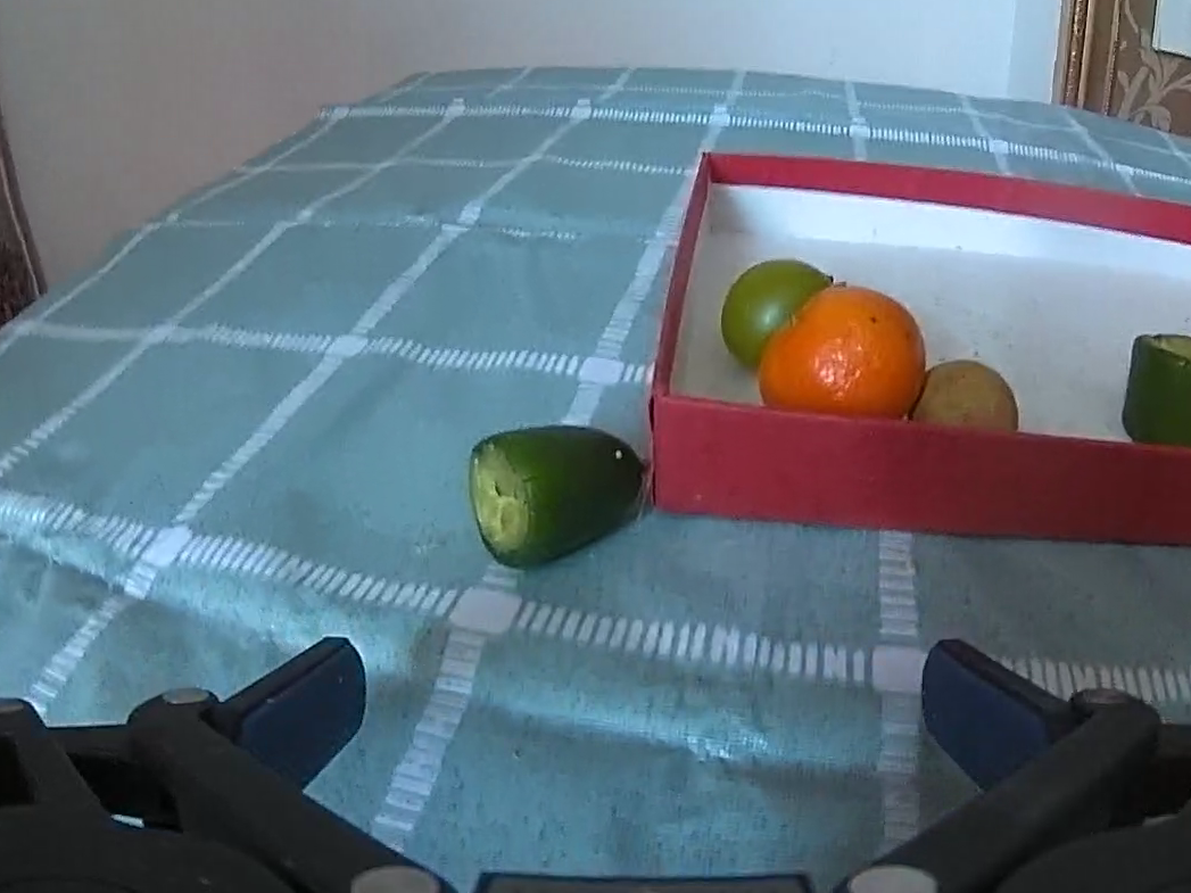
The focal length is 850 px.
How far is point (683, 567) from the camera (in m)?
0.191
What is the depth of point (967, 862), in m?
0.063
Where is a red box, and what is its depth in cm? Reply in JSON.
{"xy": [727, 455], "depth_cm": 19.1}
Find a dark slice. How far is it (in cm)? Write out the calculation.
Location: (551, 492)
Opposite edges: (473, 510), (643, 468)
Apparent size = sqrt((643 - 473)^2 + (510 - 468)^2) = 175 px
True size ≈ 4.0 cm
Distance = focal length * true size / apparent size = 850 * 4.0 / 175 = 19.4 cm
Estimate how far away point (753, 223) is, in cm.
34.0
